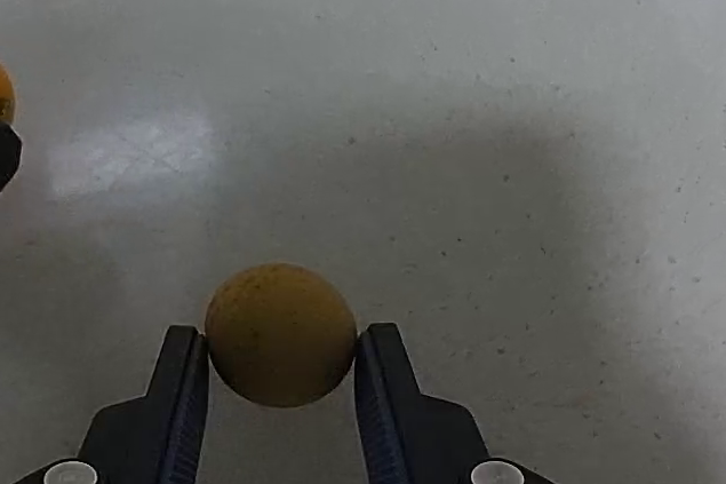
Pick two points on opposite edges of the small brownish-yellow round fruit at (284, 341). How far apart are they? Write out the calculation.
Real size: about 2.5 cm
Edge pixels: (263, 264), (302, 406)
Size in the image = sqrt((302 - 263)^2 + (406 - 264)^2) = 147 px
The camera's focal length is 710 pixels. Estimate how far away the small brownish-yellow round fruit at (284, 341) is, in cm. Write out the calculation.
Distance = focal length * real size / size in the image = 710 * 2.5 / 147 = 12.1 cm
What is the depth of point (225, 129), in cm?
19.8
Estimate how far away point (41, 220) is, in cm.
18.6
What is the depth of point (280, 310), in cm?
11.1
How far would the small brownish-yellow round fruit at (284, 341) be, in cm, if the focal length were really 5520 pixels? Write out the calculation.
Distance = focal length * real size / size in the image = 5520 * 2.5 / 147 = 93.9 cm
